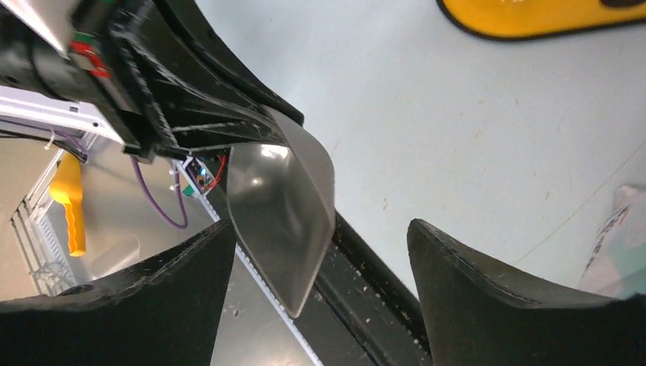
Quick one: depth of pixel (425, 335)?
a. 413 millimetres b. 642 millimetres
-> a
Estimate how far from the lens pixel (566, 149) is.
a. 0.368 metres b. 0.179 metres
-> a
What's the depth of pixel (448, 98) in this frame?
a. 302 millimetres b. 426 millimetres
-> b
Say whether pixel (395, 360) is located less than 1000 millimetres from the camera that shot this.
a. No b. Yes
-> b
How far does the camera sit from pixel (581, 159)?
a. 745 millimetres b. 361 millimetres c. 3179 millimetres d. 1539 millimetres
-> b
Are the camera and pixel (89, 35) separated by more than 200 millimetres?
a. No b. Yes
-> a
